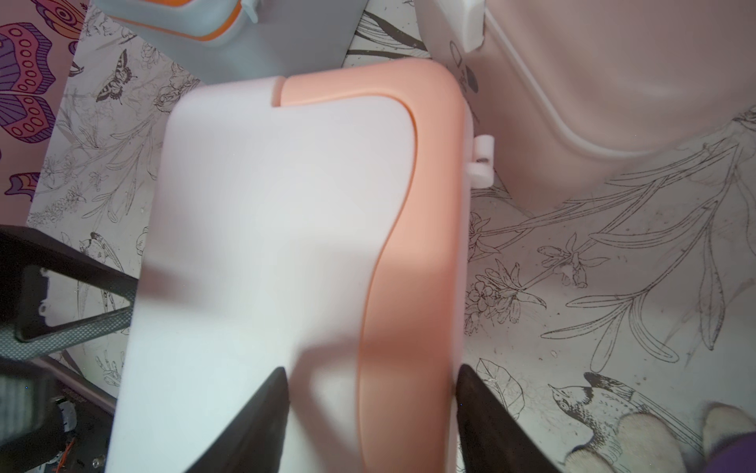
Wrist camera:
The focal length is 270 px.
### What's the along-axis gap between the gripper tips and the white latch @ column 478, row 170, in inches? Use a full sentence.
Counting only the direction the gripper points, the white latch @ column 478, row 170 is ahead of the jaw tips by 1.5 inches.

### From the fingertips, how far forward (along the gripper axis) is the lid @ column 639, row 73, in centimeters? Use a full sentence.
Depth-wise, along the approach, the lid @ column 639, row 73 lies in front of the fingers by 3.1 centimeters.

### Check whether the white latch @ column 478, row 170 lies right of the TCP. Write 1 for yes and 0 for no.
1

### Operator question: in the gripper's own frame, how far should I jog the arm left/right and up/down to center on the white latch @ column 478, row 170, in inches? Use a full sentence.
To center the white latch @ column 478, row 170 on the tool axis, the gripper moves 1.6 inches to the right and 2.5 inches up.

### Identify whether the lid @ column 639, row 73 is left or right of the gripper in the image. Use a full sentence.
With the gripper as reference, the lid @ column 639, row 73 sits to the right.

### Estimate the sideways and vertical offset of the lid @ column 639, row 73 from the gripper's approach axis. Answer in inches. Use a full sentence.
The sideways and vertical offset from the gripper's axis to the lid @ column 639, row 73 is 3.2 inches to the right and 3.6 inches up.

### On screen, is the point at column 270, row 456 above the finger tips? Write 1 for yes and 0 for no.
0.

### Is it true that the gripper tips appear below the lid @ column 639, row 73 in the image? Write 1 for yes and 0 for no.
1.

